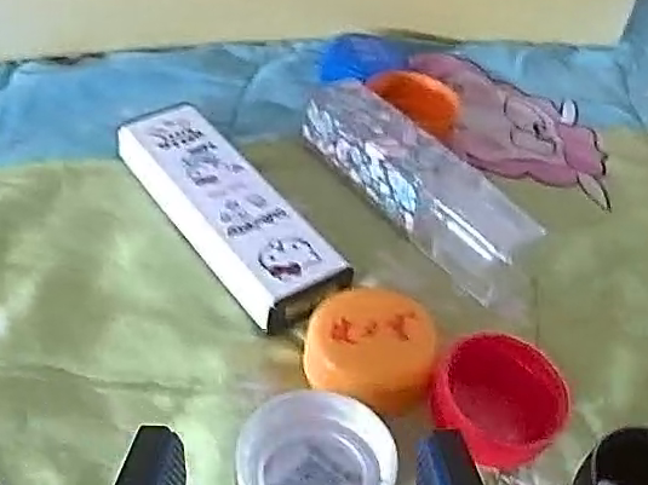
will need to grip the orange cap at (370, 340), how wide is it

My estimate is 1.1 inches.

